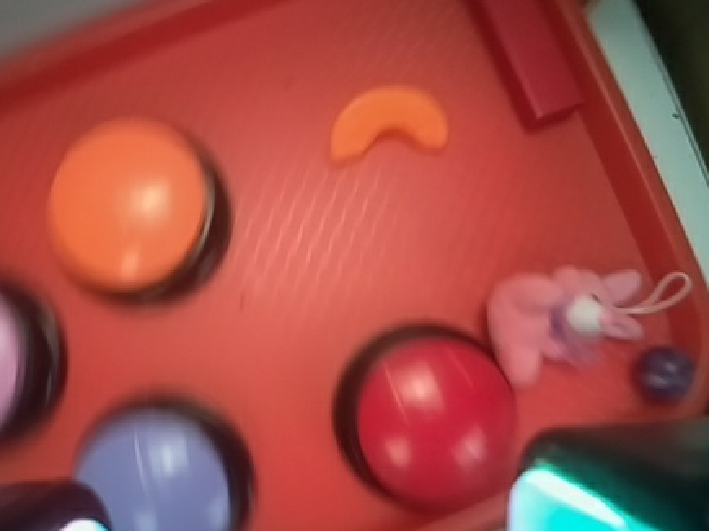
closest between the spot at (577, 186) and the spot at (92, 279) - The spot at (92, 279).
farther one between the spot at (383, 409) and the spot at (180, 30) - The spot at (180, 30).
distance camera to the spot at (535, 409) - 271 millimetres.
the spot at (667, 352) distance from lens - 267 millimetres.
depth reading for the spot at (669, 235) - 284 millimetres.
